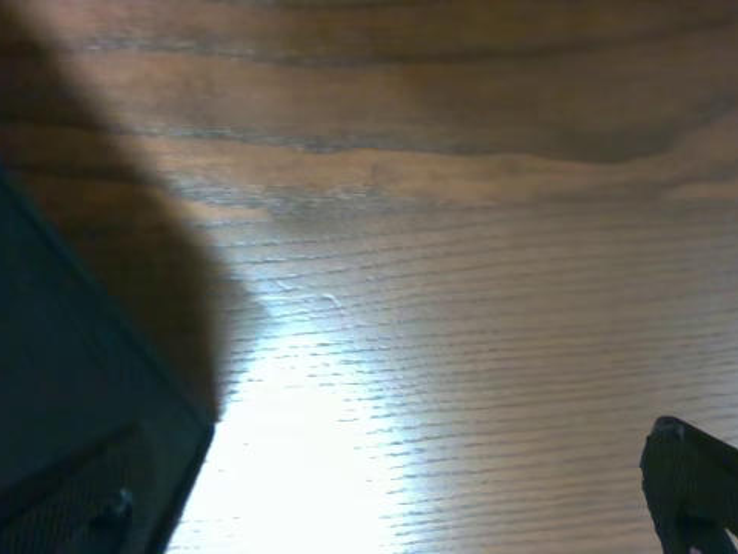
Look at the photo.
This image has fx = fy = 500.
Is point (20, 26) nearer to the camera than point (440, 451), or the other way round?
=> Point (20, 26)
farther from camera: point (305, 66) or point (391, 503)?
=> Point (391, 503)
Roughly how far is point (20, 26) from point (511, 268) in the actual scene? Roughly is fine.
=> Approx. 7 inches
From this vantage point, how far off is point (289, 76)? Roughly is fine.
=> Approx. 6 inches
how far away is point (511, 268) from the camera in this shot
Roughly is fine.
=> Approx. 7 inches
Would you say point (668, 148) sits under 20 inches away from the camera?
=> Yes
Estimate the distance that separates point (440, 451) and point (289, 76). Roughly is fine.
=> Approx. 6 inches
